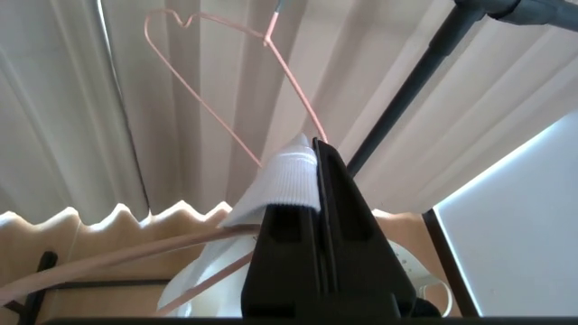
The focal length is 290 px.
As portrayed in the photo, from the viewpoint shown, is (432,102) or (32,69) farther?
(432,102)

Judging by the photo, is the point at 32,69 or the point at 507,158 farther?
the point at 507,158

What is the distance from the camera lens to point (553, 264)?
3.669 feet

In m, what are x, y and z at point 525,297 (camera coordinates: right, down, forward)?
(1.010, 0.570, 1.218)

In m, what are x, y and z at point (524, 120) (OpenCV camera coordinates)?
(0.844, -0.153, 1.022)

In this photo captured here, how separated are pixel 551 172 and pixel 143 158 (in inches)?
59.50

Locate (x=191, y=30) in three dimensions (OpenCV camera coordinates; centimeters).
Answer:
(-20.8, -28.8, 62.4)

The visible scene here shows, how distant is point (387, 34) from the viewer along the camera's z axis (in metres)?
0.677

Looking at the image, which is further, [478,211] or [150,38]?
[478,211]

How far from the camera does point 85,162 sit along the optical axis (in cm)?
92.8

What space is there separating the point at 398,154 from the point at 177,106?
0.787 m

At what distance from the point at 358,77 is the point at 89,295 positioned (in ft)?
3.732

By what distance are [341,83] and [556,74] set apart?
65.5 cm

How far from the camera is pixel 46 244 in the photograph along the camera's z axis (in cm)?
102.7

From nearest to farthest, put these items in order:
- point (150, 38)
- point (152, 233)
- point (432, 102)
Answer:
point (150, 38) → point (432, 102) → point (152, 233)

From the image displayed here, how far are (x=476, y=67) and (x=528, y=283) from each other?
1002 millimetres

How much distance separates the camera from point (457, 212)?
148.5cm

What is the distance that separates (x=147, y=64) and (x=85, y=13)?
14.9 cm

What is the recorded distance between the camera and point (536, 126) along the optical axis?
106.3 centimetres

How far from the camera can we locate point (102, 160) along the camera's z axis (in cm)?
93.1

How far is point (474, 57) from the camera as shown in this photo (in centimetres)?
75.5

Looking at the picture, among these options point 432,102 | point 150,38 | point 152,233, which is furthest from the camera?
point 152,233

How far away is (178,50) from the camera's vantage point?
2.159 feet
